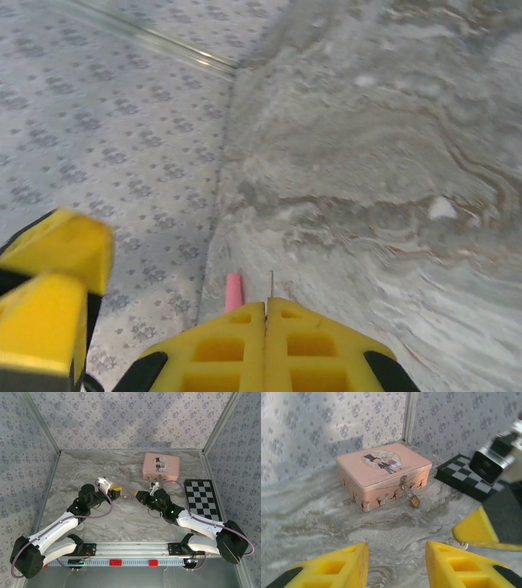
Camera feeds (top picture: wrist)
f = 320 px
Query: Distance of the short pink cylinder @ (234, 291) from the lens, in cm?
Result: 49.6cm
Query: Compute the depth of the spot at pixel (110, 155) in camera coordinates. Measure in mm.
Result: 674mm
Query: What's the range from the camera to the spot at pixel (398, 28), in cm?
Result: 32.5cm
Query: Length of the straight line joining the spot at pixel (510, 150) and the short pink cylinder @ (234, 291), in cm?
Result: 39.6cm
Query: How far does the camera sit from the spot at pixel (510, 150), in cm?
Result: 21.0cm
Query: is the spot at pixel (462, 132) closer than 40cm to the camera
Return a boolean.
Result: true
